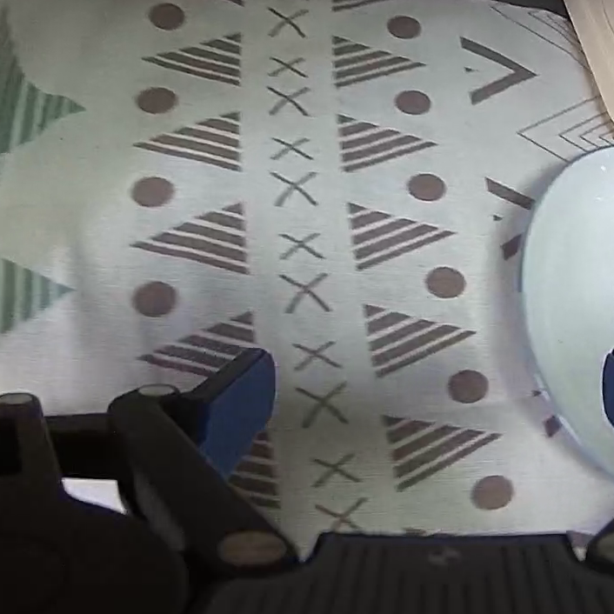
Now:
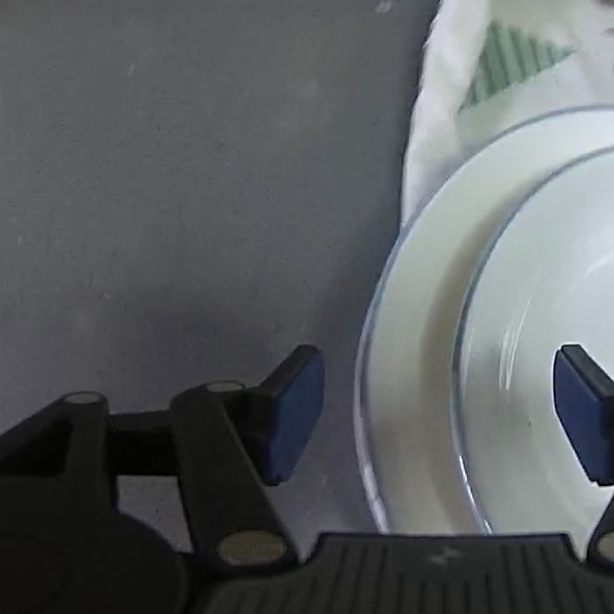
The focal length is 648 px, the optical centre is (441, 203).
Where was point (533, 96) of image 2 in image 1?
[7, 358]
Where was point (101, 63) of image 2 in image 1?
out of view
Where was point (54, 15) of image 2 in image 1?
out of view
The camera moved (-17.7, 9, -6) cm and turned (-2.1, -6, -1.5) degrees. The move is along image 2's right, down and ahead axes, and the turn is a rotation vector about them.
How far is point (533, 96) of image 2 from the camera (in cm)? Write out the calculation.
Same point in image 1: (7, 358)
Lens distortion: too large to triangulate
Depth by eye ≈ 27.1 cm
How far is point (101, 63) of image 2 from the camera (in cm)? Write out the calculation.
Same point in image 1: out of view, so can't triangulate
Depth by eye ≈ 23.0 cm
